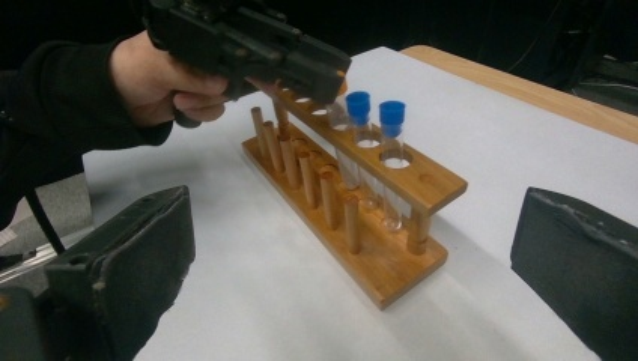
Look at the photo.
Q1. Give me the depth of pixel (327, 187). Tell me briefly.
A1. Close to 23.9 cm.

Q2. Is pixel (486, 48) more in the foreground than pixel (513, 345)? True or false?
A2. false

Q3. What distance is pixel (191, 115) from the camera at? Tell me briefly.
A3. Roughly 27.0 cm.

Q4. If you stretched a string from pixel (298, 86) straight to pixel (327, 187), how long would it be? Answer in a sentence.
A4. My estimate is 7.3 cm.

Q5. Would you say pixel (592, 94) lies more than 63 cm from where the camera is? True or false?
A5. true

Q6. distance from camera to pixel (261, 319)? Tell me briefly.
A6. 23.5 cm, roughly.

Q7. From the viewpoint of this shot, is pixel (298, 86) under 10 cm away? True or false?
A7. false

